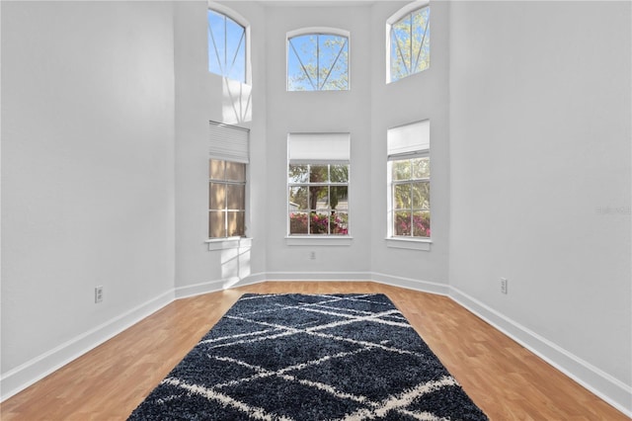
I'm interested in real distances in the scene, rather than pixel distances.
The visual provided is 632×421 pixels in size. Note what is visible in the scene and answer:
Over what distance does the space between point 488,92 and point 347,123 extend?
7.22ft

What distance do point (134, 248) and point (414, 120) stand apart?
11.9 ft

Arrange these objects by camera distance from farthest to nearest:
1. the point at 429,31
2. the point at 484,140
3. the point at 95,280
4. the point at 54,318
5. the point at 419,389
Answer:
the point at 429,31 > the point at 484,140 > the point at 95,280 > the point at 54,318 > the point at 419,389

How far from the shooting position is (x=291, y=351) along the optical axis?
97.0 inches

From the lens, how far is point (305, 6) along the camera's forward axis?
5145 mm

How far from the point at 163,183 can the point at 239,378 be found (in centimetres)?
254

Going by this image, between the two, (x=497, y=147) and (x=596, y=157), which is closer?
(x=596, y=157)

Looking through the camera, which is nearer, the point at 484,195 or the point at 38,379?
the point at 38,379

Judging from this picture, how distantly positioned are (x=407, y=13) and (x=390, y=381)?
472 centimetres

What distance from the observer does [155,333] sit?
2.94m

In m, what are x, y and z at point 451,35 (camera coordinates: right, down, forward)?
(1.63, -2.10, 4.15)

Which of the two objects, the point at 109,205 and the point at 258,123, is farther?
the point at 258,123

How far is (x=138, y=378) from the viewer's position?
2.12 m

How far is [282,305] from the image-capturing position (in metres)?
3.70

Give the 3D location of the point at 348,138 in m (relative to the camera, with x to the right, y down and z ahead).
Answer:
(0.48, -1.07, 5.16)

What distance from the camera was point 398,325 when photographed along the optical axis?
3.05m

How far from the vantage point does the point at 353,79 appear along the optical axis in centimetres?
513

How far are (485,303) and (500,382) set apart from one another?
1.37m

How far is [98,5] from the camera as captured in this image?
9.08 ft

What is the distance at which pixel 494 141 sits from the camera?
10.4 feet

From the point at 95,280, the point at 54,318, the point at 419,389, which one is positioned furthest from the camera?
the point at 95,280

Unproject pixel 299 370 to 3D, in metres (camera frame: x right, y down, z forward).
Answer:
(-0.10, 1.00, 2.16)

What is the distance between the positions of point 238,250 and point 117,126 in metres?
2.26
